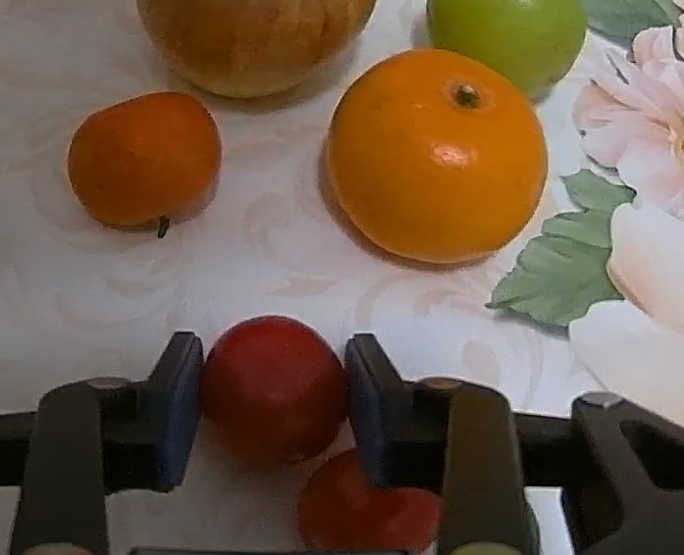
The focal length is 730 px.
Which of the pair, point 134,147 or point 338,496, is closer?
point 338,496

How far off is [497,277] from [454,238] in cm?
2.9

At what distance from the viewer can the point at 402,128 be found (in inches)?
6.72

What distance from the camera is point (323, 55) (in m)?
0.19

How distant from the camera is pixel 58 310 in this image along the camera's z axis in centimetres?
17.1

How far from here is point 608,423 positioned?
90mm

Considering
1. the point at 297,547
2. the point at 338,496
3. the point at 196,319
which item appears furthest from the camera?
the point at 196,319

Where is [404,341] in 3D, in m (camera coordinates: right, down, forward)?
(0.016, 0.016, 0.182)

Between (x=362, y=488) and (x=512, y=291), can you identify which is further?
(x=512, y=291)

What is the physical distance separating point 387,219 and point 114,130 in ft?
0.23

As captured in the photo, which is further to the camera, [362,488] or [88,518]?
[362,488]

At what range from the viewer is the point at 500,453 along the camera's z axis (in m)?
0.08

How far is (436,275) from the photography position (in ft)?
0.64

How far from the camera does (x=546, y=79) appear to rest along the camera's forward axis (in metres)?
0.21

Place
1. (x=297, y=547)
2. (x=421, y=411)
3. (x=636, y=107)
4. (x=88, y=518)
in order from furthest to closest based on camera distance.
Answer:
1. (x=636, y=107)
2. (x=297, y=547)
3. (x=421, y=411)
4. (x=88, y=518)

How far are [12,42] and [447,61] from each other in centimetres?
13.9

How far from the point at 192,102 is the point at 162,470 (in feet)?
0.34

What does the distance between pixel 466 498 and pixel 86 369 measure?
0.12 m

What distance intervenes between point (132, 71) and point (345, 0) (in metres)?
0.07

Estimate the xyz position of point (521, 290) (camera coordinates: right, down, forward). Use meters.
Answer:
(0.049, 0.004, 0.198)

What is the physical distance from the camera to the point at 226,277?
184 mm

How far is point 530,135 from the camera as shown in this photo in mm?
176

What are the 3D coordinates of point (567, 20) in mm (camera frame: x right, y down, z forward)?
(69, -75, 202)
